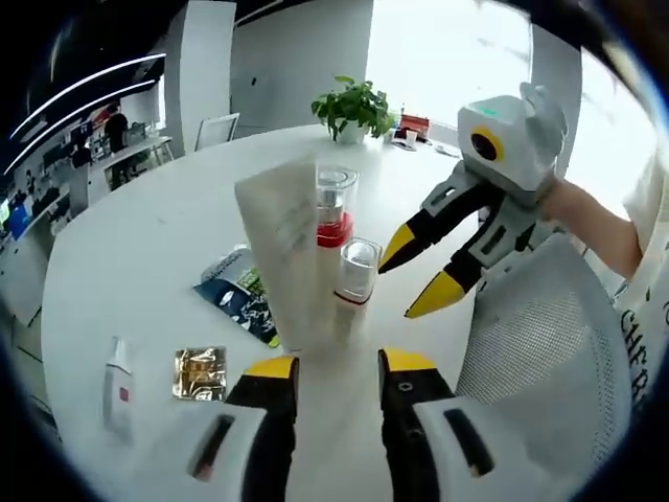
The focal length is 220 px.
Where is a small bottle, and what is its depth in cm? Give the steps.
Location: (361, 255)
Endpoints: (336, 287), (370, 295)
Span in the image = √((370 - 336)² + (295 - 287)²) = 35 px
Actual span ≈ 2.7 cm
Distance from the camera = focal length × actual span / span in the image = 220 × 2.7 / 35 = 17.0 cm
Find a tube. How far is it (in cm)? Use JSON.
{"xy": [275, 199], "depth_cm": 9.6}
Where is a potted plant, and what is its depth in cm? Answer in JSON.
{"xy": [353, 112], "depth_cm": 80.5}
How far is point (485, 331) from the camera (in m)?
0.220
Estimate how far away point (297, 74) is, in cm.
207.4
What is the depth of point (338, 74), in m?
1.936
